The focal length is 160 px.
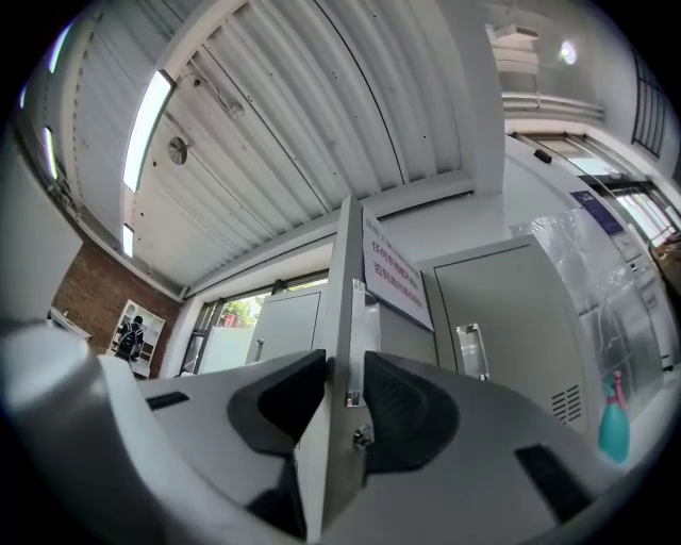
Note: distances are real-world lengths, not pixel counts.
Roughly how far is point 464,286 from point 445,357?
0.150 meters

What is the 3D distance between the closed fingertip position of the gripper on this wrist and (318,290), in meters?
0.392

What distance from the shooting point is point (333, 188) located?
1.278 metres

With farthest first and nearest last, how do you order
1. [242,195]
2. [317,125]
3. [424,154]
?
[242,195]
[424,154]
[317,125]

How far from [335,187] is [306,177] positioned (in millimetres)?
254

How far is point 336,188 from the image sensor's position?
1.274 metres

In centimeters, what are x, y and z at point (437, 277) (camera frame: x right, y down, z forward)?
(21.1, 0.9, 33.5)

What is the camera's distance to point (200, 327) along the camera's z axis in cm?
268.2

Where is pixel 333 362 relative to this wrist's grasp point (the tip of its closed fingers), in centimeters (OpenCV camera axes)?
(-0.1, 1.0, -0.1)

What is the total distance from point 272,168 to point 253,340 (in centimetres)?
128.3

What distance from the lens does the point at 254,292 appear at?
215.0cm

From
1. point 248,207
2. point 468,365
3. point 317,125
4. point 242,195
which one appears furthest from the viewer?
point 248,207

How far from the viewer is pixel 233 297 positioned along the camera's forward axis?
2434mm

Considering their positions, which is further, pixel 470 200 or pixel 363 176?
pixel 363 176

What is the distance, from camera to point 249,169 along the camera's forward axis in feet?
3.639

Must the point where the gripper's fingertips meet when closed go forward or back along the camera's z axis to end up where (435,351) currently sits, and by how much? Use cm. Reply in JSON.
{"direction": "forward", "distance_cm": 14.8}

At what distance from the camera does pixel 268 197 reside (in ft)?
4.399

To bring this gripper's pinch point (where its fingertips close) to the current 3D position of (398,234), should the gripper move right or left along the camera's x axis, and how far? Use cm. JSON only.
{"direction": "right", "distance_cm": 38.7}

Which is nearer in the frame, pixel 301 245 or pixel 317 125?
pixel 317 125

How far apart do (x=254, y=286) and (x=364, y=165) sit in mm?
2030

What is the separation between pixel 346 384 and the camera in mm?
103

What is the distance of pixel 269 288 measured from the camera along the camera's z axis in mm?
1991

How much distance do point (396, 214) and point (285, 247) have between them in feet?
3.648

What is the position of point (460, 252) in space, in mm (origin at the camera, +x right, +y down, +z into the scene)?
(278, -50, 337)

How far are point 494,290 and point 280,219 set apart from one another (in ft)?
5.639

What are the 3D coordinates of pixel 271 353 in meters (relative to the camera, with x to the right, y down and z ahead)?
(-0.221, 0.244, 0.434)

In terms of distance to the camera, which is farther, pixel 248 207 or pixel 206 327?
pixel 206 327
